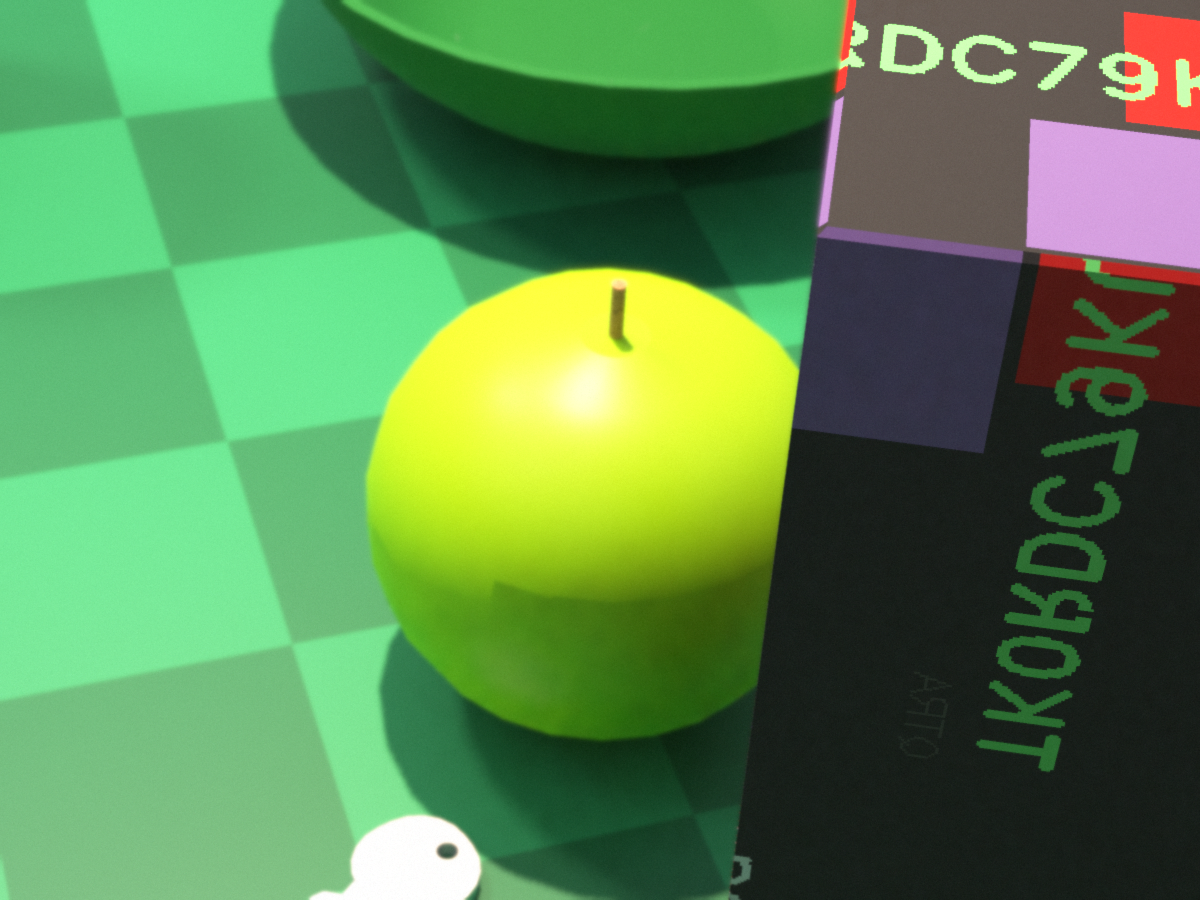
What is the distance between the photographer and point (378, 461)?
0.416 metres

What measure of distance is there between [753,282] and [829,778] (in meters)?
0.252

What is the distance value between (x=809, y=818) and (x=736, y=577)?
0.332 ft

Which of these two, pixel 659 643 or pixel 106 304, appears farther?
pixel 106 304

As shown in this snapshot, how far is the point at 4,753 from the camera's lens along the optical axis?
429mm

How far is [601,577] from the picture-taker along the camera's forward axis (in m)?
0.391

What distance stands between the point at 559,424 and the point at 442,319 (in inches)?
5.15

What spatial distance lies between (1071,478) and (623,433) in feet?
0.463

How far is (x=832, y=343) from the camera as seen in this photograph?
0.825 ft

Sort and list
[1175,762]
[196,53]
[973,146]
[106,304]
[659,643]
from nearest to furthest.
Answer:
[973,146]
[1175,762]
[659,643]
[106,304]
[196,53]

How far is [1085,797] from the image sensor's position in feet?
0.949

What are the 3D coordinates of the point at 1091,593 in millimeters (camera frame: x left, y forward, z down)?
(-51, 269, 15)

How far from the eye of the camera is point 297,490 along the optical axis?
1.576 ft

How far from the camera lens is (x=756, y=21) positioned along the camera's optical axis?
601mm

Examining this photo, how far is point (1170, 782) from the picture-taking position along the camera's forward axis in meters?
0.286

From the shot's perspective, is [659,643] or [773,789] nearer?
[773,789]

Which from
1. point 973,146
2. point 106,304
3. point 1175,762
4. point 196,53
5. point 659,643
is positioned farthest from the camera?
point 196,53

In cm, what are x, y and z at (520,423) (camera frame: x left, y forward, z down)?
(1.2, 39.5, -0.4)

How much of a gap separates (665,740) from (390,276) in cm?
13.6

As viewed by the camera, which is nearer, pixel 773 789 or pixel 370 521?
pixel 773 789

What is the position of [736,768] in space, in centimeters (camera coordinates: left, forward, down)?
(-2.3, 43.5, 5.4)

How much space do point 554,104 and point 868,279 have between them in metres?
0.275

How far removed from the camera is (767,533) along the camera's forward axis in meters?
0.399
